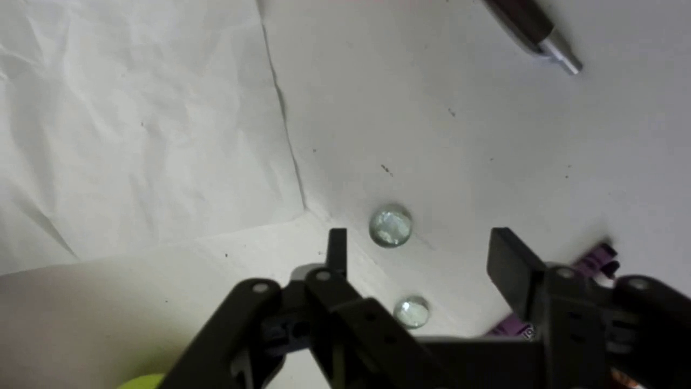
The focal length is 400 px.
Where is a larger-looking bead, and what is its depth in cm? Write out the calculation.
Pixel: (391, 225)
Endpoints: (368, 225), (412, 225)
Size in the image = 412 − 368 = 44 px
Physical size ≈ 2.2 cm
Distance = focal length × physical size ÷ size in the image = 400 × 2.2 ÷ 44 = 20.0 cm
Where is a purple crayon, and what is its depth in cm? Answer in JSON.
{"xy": [594, 259], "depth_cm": 20.3}
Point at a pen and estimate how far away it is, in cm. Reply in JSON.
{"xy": [532, 26], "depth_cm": 15.6}
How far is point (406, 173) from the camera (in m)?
0.18
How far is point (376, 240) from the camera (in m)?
0.20
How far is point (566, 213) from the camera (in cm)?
19.8
